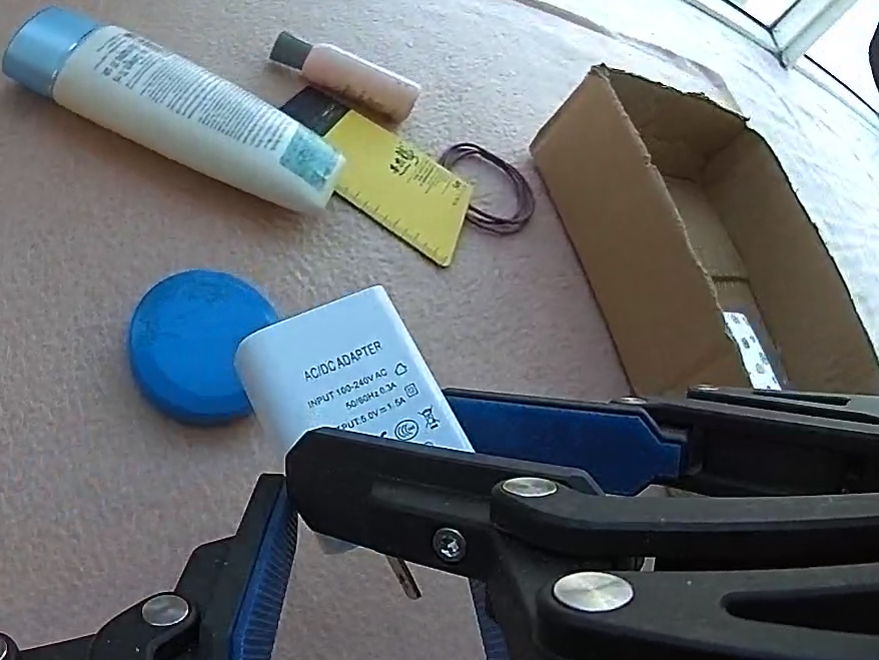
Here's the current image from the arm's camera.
Operator: How long do you think the yellow card at <401, 187> is (cm)? Just the number.
Robot: 7.2
Operator: Camera-to-white lotion bottle at <106, 74> range (cm)? Just the number.
Robot: 19.4
Operator: Determine whether the yellow card at <401, 187> or the round blue lid at <189, 322> is closer to the camera.
Robot: round blue lid
